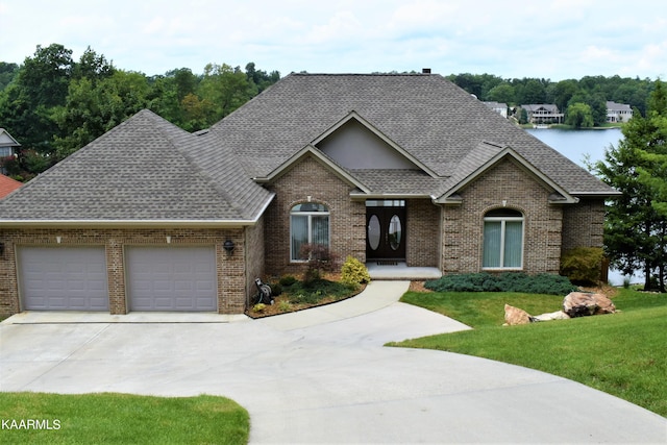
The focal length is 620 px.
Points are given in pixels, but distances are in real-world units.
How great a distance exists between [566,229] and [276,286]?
10.5m

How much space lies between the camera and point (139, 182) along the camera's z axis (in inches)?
692

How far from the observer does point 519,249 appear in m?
20.8

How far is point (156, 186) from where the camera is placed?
57.3ft

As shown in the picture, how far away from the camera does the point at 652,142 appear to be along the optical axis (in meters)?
25.8

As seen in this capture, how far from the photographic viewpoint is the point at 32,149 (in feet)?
209

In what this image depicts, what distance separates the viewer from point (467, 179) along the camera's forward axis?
20.1 metres

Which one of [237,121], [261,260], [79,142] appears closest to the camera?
[261,260]

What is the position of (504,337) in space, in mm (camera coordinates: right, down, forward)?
(3665, 2451, 13305)

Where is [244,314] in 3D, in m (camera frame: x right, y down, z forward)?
(-2.41, 2.48, 16.84)

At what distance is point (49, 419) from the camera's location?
28.0ft

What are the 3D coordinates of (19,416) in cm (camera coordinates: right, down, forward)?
(-437, 270, 866)

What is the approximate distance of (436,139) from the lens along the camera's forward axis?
79.4 ft

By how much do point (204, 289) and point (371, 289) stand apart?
5.47 metres

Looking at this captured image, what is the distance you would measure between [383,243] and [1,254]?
1247cm

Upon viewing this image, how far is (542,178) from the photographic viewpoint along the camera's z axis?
787 inches

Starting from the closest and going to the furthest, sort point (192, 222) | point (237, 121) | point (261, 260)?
point (192, 222), point (261, 260), point (237, 121)

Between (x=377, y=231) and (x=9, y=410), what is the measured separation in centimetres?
1553

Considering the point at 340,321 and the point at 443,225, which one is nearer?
the point at 340,321

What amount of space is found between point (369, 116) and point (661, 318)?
1477 centimetres

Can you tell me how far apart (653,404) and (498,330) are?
4937 mm

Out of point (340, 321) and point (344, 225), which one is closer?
point (340, 321)

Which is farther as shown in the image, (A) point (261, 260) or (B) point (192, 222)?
(A) point (261, 260)
